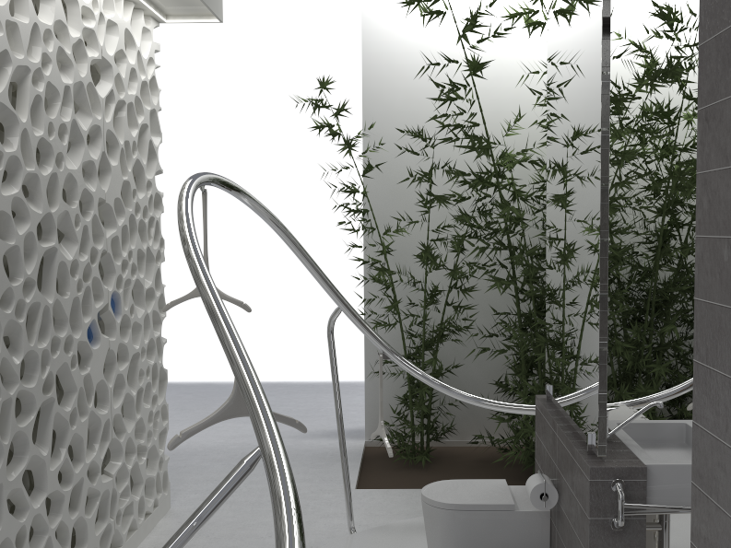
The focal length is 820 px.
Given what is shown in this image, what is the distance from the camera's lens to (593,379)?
113 inches

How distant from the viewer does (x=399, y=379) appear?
694 centimetres

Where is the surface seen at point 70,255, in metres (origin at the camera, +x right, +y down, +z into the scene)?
(-1.37, -0.09, 3.86)

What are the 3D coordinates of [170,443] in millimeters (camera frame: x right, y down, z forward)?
(-550, 479, 2332)

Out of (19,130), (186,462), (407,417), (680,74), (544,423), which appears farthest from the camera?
(407,417)

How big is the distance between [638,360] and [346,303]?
2.91 metres

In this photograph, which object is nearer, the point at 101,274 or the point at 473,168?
the point at 101,274

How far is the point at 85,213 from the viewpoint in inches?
161

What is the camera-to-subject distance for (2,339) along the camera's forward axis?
3201 mm

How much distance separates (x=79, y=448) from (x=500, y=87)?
4.42 meters

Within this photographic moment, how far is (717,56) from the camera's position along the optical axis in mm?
1589

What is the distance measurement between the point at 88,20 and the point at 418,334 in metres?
3.47

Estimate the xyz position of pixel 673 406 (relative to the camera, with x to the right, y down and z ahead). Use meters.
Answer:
(2.40, 1.03, 6.27)

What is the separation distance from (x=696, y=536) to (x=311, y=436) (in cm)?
565

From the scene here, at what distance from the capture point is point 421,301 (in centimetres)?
689

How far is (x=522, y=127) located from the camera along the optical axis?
6756 mm

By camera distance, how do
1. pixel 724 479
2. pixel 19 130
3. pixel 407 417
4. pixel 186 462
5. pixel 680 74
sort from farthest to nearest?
1. pixel 407 417
2. pixel 186 462
3. pixel 680 74
4. pixel 19 130
5. pixel 724 479

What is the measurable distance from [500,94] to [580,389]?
13.6 feet

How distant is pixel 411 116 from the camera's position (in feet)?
22.3

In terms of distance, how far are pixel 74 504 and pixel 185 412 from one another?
14.0ft

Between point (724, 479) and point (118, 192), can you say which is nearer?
point (724, 479)

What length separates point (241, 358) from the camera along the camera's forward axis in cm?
235

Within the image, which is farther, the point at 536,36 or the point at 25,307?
the point at 536,36
